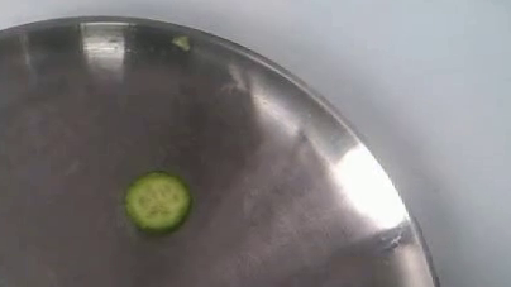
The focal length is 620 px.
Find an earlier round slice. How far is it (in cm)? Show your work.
Position in the image: (157, 197)
Edges: (125, 202), (191, 202)
Span in the image = 191 - 125 = 66 px
Actual span ≈ 2.7 cm
Depth = focal length × actual span / span in the image = 620 × 2.7 / 66 = 25.4 cm
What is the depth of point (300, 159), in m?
0.276
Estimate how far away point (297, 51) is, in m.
0.300
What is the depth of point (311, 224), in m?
0.274
